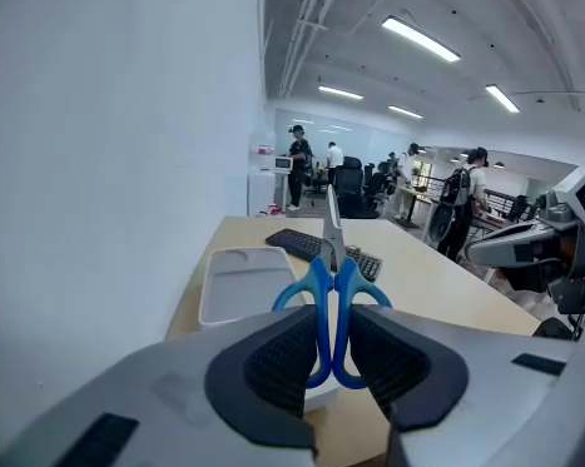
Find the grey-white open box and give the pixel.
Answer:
(238, 276)

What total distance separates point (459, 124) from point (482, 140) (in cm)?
89.0

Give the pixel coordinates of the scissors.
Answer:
(333, 282)

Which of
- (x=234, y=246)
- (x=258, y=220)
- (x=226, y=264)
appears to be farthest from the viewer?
(x=258, y=220)

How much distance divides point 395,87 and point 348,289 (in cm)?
635.8

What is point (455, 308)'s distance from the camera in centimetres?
41.1

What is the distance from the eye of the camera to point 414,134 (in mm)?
4604

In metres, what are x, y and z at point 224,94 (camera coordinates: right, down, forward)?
(-0.325, -0.602, 0.713)

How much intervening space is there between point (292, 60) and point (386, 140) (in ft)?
12.270

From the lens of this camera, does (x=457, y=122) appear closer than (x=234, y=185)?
No

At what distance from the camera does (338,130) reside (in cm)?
472.9

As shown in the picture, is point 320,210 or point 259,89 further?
point 320,210

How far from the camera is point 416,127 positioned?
14.717ft

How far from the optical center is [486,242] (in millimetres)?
143

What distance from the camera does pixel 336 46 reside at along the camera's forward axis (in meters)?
2.840

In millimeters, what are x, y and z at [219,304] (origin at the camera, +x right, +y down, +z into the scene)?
(-136, 132, 346)

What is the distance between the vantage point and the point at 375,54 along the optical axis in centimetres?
275.3

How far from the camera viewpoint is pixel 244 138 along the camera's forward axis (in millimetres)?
1535

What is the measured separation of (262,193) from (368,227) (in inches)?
54.07
